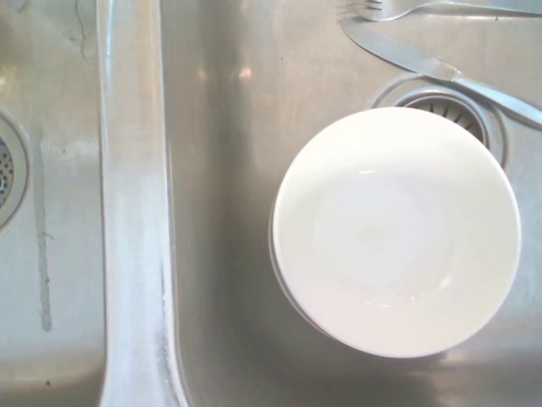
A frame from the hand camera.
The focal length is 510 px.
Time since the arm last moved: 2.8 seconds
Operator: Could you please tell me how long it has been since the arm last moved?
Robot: It has been 2.8 seconds since the arm last moved.
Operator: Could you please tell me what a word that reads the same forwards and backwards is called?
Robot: A word that reads the same in both directions is called a palindrome.
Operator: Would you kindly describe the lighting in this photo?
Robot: Bright, with some shiny reflections
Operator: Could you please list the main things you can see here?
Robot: White dishes, a knife, a fork, sink drains
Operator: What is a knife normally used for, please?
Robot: Cutting or spreading food
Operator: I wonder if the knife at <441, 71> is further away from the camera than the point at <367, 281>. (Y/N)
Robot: Y.
